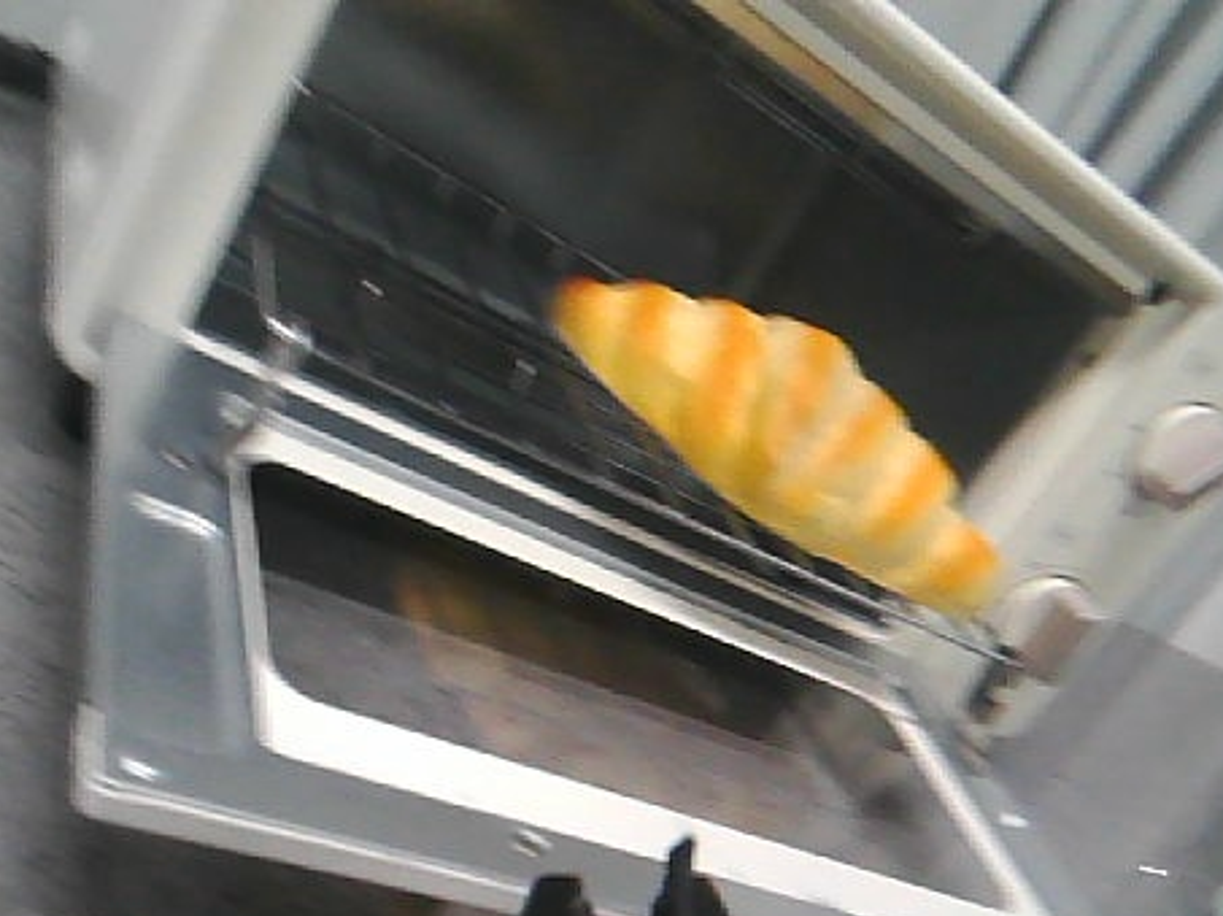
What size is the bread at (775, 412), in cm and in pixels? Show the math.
Physical size ~ 14.0 cm
Opposite edges: (636, 281), (980, 606)
Size in the image = sqrt((980 - 636)**2 + (606 - 281)**2) = 473 px
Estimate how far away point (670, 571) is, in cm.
40.6
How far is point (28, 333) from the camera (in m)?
0.386
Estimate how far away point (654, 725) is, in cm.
40.4
